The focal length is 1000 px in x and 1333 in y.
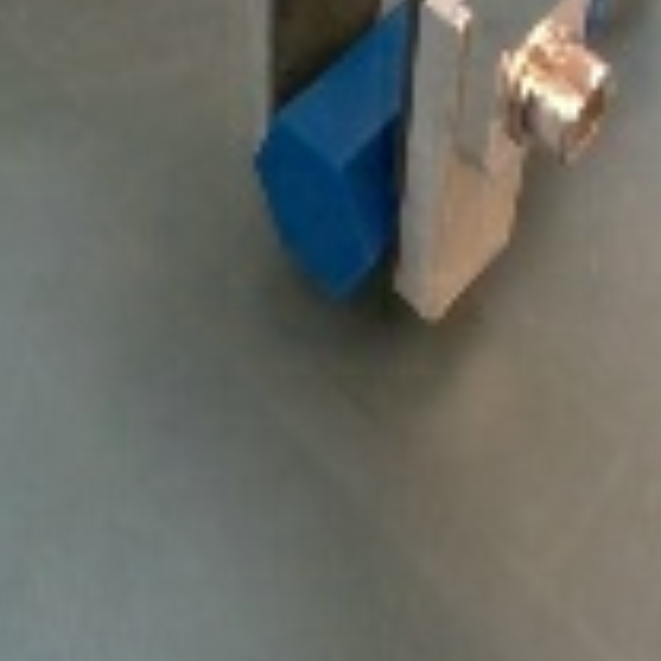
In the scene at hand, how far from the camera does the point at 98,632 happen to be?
0.129 meters

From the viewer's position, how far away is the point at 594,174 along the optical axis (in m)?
0.168

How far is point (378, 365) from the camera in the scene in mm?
150

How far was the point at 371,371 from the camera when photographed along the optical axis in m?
0.149

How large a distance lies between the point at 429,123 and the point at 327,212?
0.023 meters

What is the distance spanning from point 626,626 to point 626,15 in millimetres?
95

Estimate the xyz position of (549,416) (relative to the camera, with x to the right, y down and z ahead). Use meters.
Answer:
(0.032, 0.009, 0.145)

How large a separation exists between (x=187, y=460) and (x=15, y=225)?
1.85 inches

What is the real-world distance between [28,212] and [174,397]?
39 millimetres

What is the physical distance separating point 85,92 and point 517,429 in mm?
90

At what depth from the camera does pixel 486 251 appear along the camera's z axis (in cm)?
15.5

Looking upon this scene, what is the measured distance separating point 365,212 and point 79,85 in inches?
2.47

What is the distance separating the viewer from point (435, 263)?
145 mm

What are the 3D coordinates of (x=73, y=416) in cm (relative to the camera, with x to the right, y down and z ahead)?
(-3.8, 1.0, 14.5)

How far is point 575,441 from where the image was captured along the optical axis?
0.143 m

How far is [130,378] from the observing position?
0.488 feet

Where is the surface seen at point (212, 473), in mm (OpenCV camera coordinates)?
(-17, 15, 140)

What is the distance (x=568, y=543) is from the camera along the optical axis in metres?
0.135
